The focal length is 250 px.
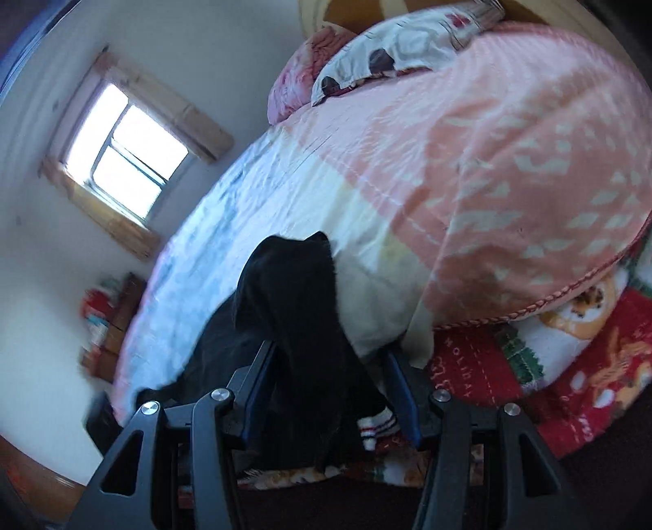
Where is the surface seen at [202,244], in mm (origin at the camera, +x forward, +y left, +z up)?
(658, 363, 107)

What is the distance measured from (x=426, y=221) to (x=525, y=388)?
0.08m

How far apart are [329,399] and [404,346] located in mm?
37

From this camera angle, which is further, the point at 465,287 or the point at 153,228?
the point at 153,228

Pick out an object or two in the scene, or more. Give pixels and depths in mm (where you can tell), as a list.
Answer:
- patterned pillow [390,49]
- pink quilt [509,162]: 76 mm
- bright sliding window [122,157]
- black pants [293,294]: 106 mm
- bed [252,228]

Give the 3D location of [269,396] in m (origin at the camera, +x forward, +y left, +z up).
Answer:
(0.092, 0.024, -0.047)

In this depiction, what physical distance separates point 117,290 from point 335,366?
2955mm

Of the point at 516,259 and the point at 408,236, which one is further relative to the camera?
the point at 408,236

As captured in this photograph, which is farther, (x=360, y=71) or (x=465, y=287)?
(x=360, y=71)

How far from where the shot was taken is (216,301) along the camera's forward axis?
310 mm

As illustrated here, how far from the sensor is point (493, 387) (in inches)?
3.13

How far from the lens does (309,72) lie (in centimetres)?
76.9

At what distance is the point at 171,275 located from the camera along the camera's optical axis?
0.81 metres

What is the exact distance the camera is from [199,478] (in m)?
0.04

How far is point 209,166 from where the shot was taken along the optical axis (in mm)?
2018

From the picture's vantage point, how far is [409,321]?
0.09 metres

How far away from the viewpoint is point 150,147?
5.779 feet

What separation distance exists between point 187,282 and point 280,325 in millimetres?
575
